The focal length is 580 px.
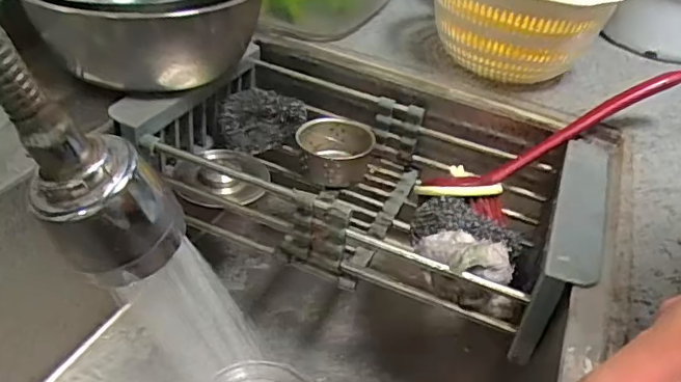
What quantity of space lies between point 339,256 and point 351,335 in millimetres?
142

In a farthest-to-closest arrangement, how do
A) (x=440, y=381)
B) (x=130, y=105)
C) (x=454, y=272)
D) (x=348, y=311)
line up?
1. (x=348, y=311)
2. (x=440, y=381)
3. (x=130, y=105)
4. (x=454, y=272)

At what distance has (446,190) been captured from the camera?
490 mm

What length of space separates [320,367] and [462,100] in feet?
0.928

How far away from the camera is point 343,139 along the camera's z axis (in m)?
0.582

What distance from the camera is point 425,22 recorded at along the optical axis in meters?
0.707

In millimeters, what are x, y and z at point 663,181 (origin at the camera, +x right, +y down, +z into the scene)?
(268, -8, 484)

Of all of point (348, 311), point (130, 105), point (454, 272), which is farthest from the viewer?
point (348, 311)

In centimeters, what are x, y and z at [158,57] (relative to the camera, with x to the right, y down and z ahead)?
(-14.7, -10.7, 46.9)

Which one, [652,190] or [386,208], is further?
[386,208]

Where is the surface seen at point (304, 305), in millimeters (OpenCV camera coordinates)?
(-35, 113, 574)

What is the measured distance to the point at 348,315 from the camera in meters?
0.572

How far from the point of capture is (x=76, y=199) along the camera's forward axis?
211 millimetres

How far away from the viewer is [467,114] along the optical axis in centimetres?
56.6

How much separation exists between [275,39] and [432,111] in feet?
0.600

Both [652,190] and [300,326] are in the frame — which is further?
[300,326]

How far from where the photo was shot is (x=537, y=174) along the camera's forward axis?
21.27 inches

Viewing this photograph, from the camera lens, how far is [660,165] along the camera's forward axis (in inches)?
19.87

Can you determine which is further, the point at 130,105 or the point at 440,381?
the point at 440,381

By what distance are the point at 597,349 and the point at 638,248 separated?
0.111 m

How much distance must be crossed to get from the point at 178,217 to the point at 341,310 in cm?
35.7

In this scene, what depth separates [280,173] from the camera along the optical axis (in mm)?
560

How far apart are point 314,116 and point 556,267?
29.7 cm
